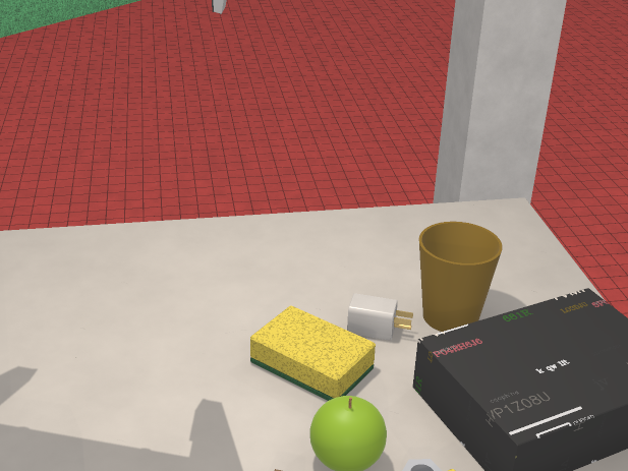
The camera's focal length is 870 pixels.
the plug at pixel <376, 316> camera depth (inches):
34.9
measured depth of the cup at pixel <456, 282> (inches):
34.2
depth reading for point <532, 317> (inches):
33.1
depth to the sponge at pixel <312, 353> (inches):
32.6
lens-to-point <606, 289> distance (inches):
93.8
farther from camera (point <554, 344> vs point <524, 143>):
point <524, 143>
